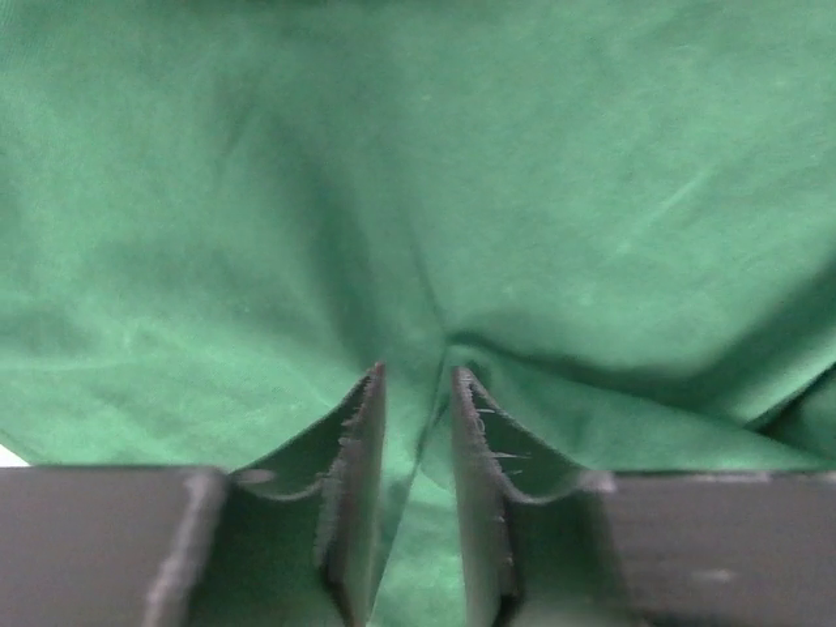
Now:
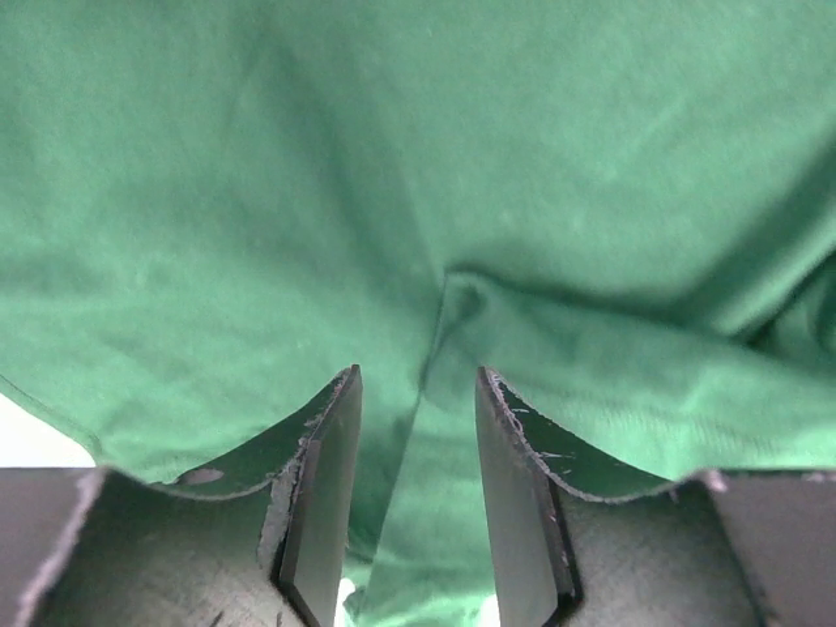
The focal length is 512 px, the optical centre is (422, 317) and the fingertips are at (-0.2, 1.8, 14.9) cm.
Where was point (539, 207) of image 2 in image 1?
[545, 280]
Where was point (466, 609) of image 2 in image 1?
out of view
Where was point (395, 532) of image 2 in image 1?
[387, 606]
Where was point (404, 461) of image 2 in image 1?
[399, 530]
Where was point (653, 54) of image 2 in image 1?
[672, 126]
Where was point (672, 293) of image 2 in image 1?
[687, 371]
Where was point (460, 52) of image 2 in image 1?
[462, 120]
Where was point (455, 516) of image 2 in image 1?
[450, 592]
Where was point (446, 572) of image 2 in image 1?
out of view
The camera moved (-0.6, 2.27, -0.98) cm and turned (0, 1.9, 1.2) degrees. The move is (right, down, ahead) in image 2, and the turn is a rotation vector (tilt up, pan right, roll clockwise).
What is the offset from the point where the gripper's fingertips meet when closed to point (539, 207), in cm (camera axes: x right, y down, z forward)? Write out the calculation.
In image 1: (545, 280)
Lens distortion: small
Corrected for the turn = (545, 280) rotated by (0, -1.9, -1.2) degrees = (526, 278)
Parallax in y = 278 - 207 = 71 px
Pixels from centre = 278 - 317 = -39 px
Depth = (focal length * move down - pixels from centre * move ahead) / parallax = (512 * 2.27 - (-39) * (-0.98)) / 71 = (1162.24 - 38.22) / 71 = 1124.02 / 71 = 15.8 cm
Right of the camera = (x - centre x) * depth / focal length = (539 - 422) * 15.8 / 512 = 3.6 cm
Down from the camera = (y - centre y) * depth / focal length = (207 - 317) * 15.8 / 512 = -3.4 cm
From the fingertips = (right, down, depth) - fingertips = (3.6, -3.4, 15.8) - (-0.2, 1.8, 14.9) = (3.8, -5.2, 0.9) cm
Between the fingers? no
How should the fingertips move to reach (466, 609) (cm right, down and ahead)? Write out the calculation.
In image 1: out of view, so can't triangulate
Estimated depth ~ 20.1 cm
Right of the camera ~ 1.8 cm
Down from the camera ~ 11.6 cm
From the fingertips = (right, down, depth) - fingertips = (1.8, 11.6, 20.1) - (-0.2, 1.8, 14.9) = (2.0, 9.8, 5.2) cm
Between the fingers? no
